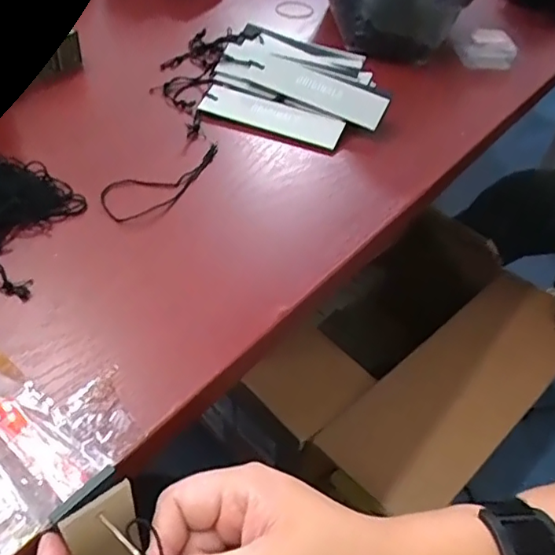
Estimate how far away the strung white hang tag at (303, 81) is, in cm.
49.1
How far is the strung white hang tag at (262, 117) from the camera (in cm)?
47.9
